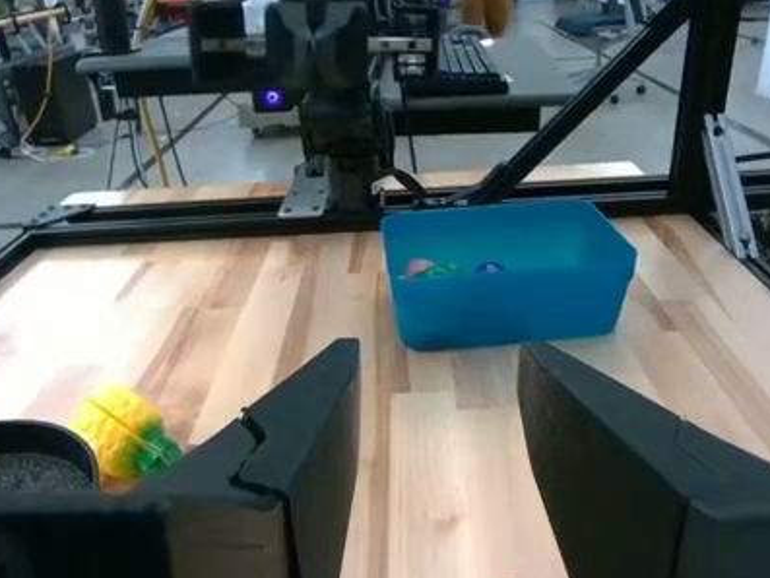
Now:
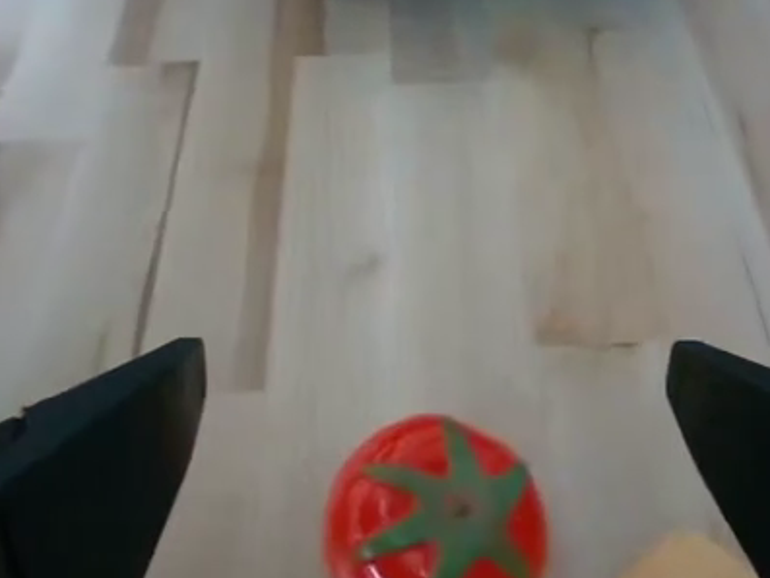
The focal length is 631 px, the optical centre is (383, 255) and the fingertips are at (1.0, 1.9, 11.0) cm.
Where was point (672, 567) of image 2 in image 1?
out of view
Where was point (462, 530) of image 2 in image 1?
out of view
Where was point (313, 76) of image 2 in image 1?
[403, 405]
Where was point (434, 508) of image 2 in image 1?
out of view
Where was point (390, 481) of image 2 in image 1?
out of view
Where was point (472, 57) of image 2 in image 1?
[507, 392]
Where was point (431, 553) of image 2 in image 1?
out of view
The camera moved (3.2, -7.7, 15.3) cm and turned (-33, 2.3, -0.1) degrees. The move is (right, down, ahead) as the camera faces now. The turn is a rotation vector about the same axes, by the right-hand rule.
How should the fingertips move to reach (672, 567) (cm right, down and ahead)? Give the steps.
Match in image 1: out of view, so can't triangulate
Depth by eye ≈ 18.4 cm
Right of the camera = (x − centre x) × depth ÷ focal length = (672 − 383) × 18.4 ÷ 631 = 8.4 cm
Down from the camera = (y − centre y) × depth ÷ focal length = (567 − 255) × 18.4 ÷ 631 = 9.1 cm
Offset = (right, down, depth) − fingertips = (8.4, 9.1, 18.4) − (1.0, 1.9, 11.0) = (7.4, 7.2, 7.4) cm
Between the fingers? no
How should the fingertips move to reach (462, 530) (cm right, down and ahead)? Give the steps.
Match in image 1: out of view, so can't triangulate
Depth by eye ≈ 14.8 cm
Right of the camera = (x − centre x) × depth ÷ focal length = (462 − 383) × 14.8 ÷ 631 = 1.9 cm
Down from the camera = (y − centre y) × depth ÷ focal length = (530 − 255) × 14.8 ÷ 631 = 6.5 cm
Offset = (right, down, depth) − fingertips = (1.9, 6.5, 14.8) − (1.0, 1.9, 11.0) = (0.9, 4.6, 3.8) cm
Between the fingers? no
